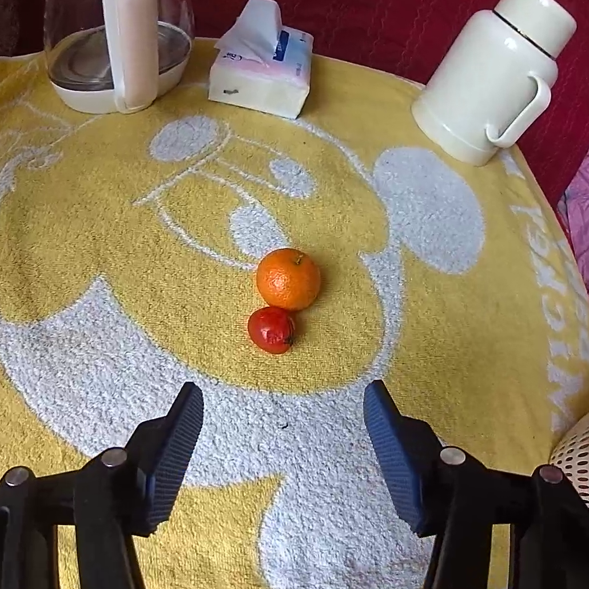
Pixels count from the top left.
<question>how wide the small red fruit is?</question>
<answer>I'd estimate 2.7 cm.</answer>
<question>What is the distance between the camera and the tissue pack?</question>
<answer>It's roughly 27.0 cm from the lens.</answer>
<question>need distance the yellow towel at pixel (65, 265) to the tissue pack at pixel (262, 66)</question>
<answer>Somewhere around 23.7 cm.</answer>
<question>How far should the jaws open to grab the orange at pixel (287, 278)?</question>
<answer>About 4.1 cm.</answer>
